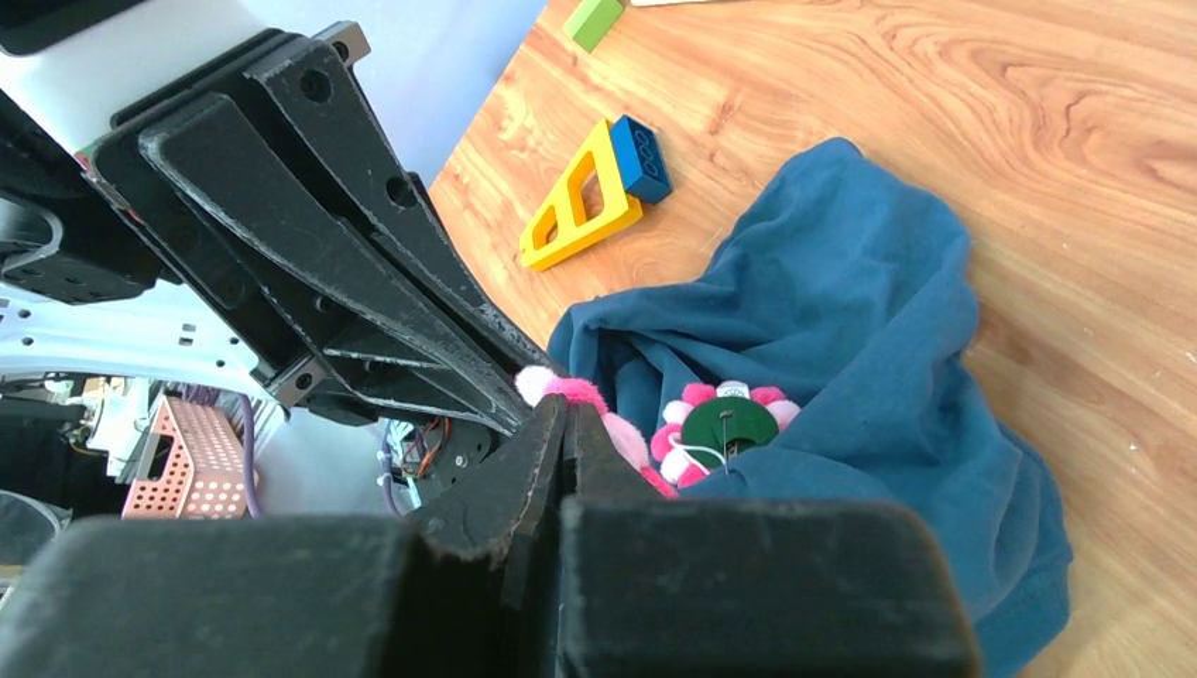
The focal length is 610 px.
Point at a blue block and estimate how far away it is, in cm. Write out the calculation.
Location: (634, 140)
Opposite edges: (625, 117), (653, 204)
Apparent size = sqrt((653 - 625)^2 + (204 - 117)^2) = 91 px
True size ≈ 6.9 cm
Distance from the camera = focal length * true size / apparent size = 610 * 6.9 / 91 = 46.3 cm
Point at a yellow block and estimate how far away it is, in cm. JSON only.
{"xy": [562, 211], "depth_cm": 48.6}
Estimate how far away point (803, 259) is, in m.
0.32
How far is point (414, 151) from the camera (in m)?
0.73
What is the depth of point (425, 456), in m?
0.55
